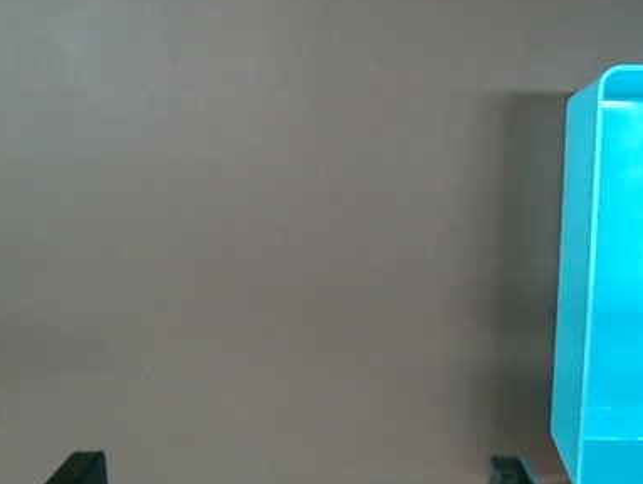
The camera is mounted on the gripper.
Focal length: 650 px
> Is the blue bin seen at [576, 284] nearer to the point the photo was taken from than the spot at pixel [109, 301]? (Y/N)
Y.
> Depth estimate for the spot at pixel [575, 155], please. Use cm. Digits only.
49.0
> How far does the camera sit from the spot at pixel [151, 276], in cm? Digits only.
56.0
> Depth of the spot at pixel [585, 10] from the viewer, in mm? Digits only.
506
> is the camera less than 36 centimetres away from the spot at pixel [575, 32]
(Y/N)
N.
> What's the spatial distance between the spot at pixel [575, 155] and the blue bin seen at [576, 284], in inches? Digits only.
3.9
